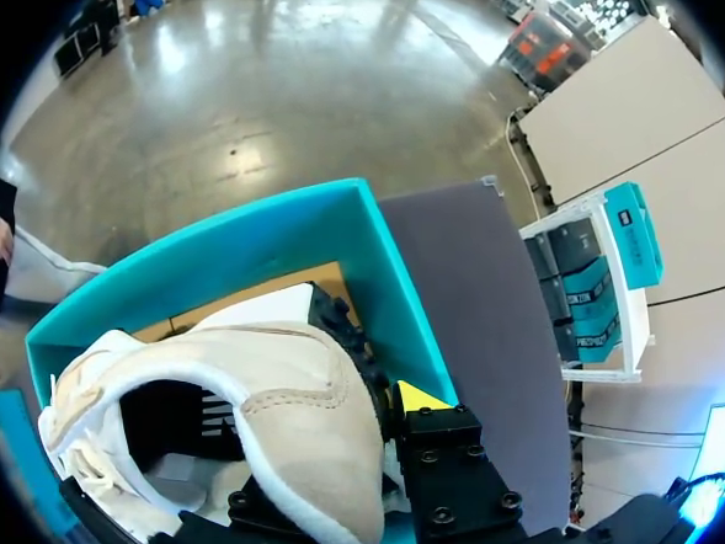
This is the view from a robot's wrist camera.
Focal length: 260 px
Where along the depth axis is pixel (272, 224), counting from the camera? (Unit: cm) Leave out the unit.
17.4
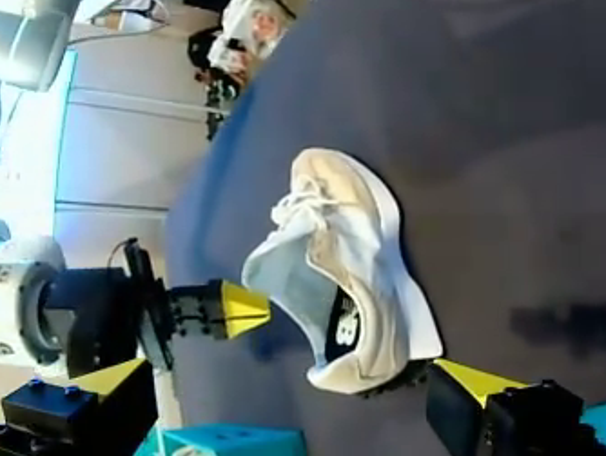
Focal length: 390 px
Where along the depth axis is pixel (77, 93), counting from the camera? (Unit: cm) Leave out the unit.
224.9
